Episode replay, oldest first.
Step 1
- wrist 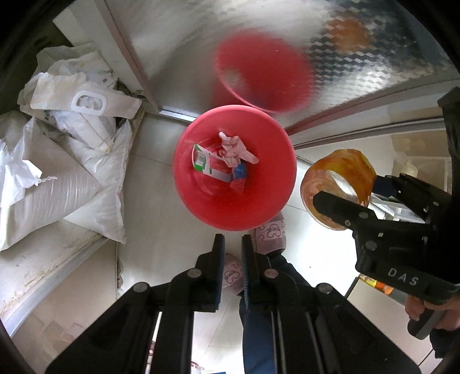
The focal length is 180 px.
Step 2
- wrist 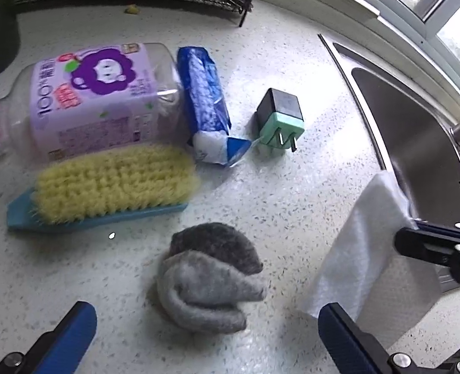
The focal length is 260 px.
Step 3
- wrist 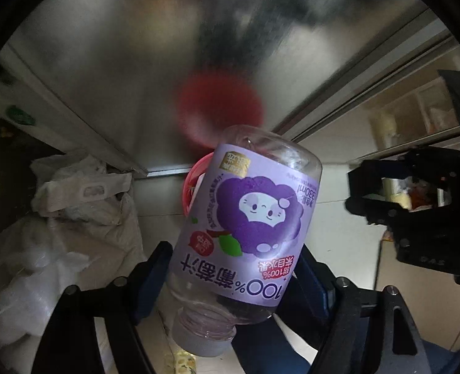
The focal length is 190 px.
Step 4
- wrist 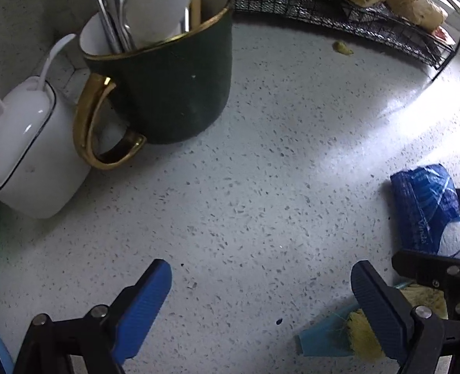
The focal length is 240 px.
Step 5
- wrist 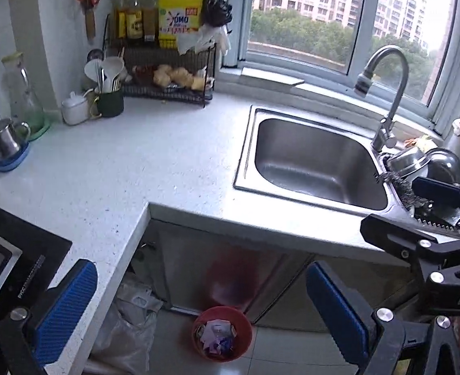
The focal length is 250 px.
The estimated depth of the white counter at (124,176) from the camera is forty-nine centimetres.
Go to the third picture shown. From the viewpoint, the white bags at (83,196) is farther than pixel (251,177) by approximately twenty centimetres.
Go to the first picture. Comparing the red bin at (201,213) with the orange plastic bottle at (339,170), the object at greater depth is the red bin.
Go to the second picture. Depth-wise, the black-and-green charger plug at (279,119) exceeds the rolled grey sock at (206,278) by six centimetres.
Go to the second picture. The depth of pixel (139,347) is eleven centimetres.
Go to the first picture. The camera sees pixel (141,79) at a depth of twenty-two centimetres.
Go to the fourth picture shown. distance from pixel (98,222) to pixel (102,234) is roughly one centimetre
